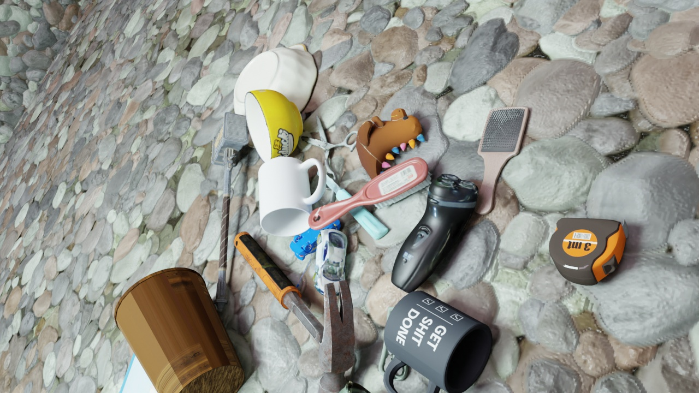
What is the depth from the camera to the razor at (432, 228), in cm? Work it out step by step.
Opposite edges: (461, 179), (406, 292)
Physical size parallel to the image plane ≈ 13.8 cm
Size in the image = √((461 − 406)² + (292 − 179)²) = 126 px
Focal length ≈ 500 px
Distance = focal length × physical size / size in the image = 500 × 13.8 / 126 = 54.8 cm
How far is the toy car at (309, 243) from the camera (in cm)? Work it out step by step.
Opposite edges: (293, 253), (340, 221)
Physical size parallel to the image plane ≈ 7.7 cm
Size in the image = √((340 − 293)² + (253 − 221)²) = 57 px
Distance = focal length × physical size / size in the image = 500 × 7.7 / 57 = 67.5 cm
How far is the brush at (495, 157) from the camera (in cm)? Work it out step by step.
Opposite edges: (513, 107), (479, 215)
Physical size parallel to the image plane ≈ 12.8 cm
Size in the image = √((513 − 479)² + (215 − 107)²) = 113 px
Distance = focal length × physical size / size in the image = 500 × 12.8 / 113 = 56.6 cm
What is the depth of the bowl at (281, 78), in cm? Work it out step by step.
Opposite edges: (236, 80), (316, 80)
Physical size parallel to the image plane ≈ 14.4 cm
Size in the image = 316 − 236 = 80 px
Distance = focal length × physical size / size in the image = 500 × 14.4 / 80 = 90.0 cm
